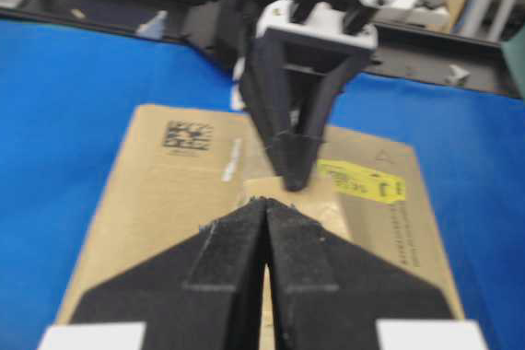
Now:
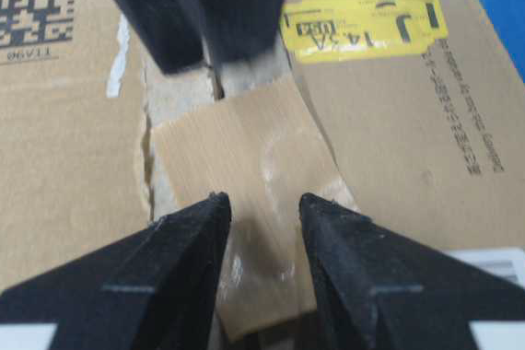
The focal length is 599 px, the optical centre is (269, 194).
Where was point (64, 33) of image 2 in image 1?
[204, 146]
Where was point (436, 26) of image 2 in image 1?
[399, 193]
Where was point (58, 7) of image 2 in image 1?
[202, 133]
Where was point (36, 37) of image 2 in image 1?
[188, 145]
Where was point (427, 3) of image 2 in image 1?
[397, 182]
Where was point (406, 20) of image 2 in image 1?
[384, 186]
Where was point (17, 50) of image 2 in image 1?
[177, 149]
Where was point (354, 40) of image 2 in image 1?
[355, 187]
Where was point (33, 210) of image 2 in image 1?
[178, 222]
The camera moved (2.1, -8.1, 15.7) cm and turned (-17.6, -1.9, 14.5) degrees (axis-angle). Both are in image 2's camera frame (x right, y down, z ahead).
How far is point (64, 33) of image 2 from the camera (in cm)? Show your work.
In image 1: (204, 146)
Lens distortion: small
Corrected for the turn = (204, 146) rotated by (17.6, 1.9, -14.5) degrees = (185, -30)
Disparity in x = 185 - 64 = 121 px
Pixels from centre = 185 - 269 = -84 px
Depth = (focal length * move right - pixels from centre * move ahead) / disparity = (599 * 2.1 - (-84) * 15.7) / 121 = (1257.9 - (-1318.8)) / 121 = 2576.7 / 121 = 21.3 cm
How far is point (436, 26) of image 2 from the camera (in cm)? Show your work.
In image 1: (399, 193)
Lens distortion: small
Corrected for the turn = (399, 193) rotated by (17.6, 1.9, -14.5) degrees = (399, -34)
Disparity in y = -34 - 26 = -60 px
Pixels from centre = -34 - 194 = -228 px
Depth = (focal length * move down - pixels from centre * move ahead) / disparity = (599 * (-8.1) - (-228) * 15.7) / (-60) = (-4851.9 - (-3579.6)) / (-60) = -1272.3 / (-60) = 21.2 cm
